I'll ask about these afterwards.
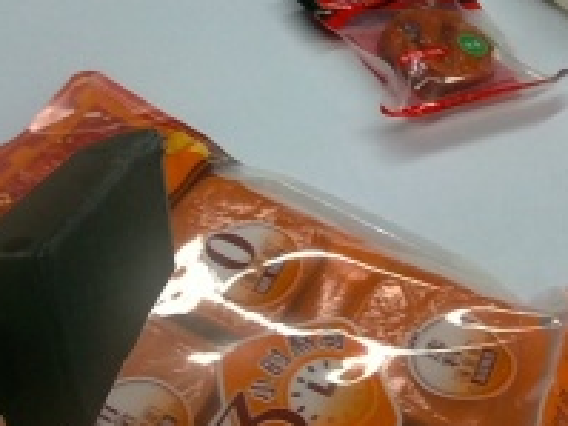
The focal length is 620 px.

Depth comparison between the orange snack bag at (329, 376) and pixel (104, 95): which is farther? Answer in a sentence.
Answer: Of the pair the orange snack bag at (329, 376) and pixel (104, 95), the one farther out is pixel (104, 95).
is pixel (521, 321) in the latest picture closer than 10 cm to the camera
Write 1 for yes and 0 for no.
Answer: 0
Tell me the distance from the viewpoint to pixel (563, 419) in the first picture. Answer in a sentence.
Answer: Measured from the camera, pixel (563, 419) in the first picture is 20.1 cm away.
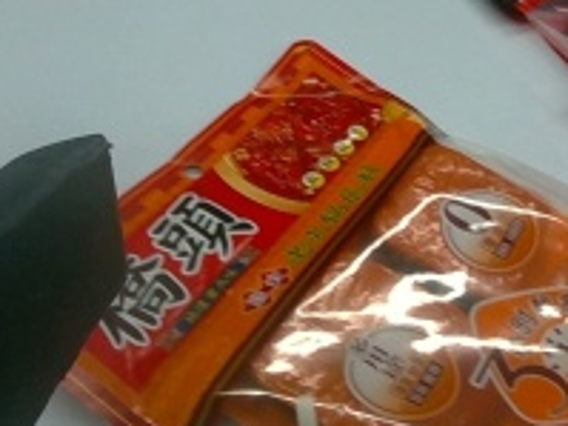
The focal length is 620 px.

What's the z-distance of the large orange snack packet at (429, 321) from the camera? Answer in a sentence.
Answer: In this image, the depth of the large orange snack packet at (429, 321) is roughly 20.2 cm.
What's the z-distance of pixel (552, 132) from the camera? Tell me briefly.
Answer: Pixel (552, 132) is at a depth of 28.5 cm.
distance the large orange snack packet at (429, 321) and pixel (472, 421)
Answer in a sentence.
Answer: The distance from the large orange snack packet at (429, 321) to pixel (472, 421) is 3.6 cm.
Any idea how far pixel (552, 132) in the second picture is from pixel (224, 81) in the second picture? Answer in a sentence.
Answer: The distance of pixel (552, 132) in the second picture from pixel (224, 81) in the second picture is about 16.0 cm.
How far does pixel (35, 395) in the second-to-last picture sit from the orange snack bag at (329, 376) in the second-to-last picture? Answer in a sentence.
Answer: The actual distance between the orange snack bag at (329, 376) in the second-to-last picture and pixel (35, 395) in the second-to-last picture is close to 13.1 cm.
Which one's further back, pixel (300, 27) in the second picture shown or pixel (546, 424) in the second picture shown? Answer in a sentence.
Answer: From the camera's viewpoint, the farther of pixel (300, 27) in the second picture shown and pixel (546, 424) in the second picture shown is pixel (300, 27) in the second picture shown.
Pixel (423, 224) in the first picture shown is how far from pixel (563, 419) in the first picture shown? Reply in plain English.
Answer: Straight-line distance, pixel (563, 419) in the first picture shown to pixel (423, 224) in the first picture shown: 9.8 cm.
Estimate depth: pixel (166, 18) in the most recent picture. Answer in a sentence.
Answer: The camera is separated from pixel (166, 18) in the most recent picture by 33.0 cm.
